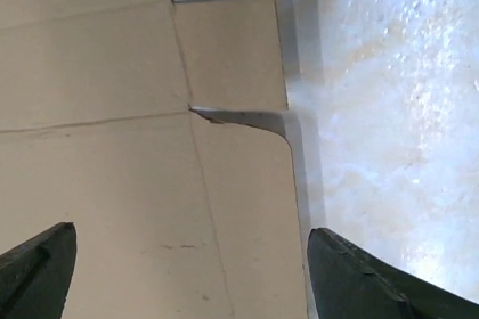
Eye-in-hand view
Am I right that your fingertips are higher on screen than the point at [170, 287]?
yes
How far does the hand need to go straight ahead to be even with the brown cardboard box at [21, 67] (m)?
0.137 m
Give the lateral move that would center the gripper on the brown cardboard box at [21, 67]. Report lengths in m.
0.100 m to the left
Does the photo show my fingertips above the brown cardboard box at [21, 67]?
no
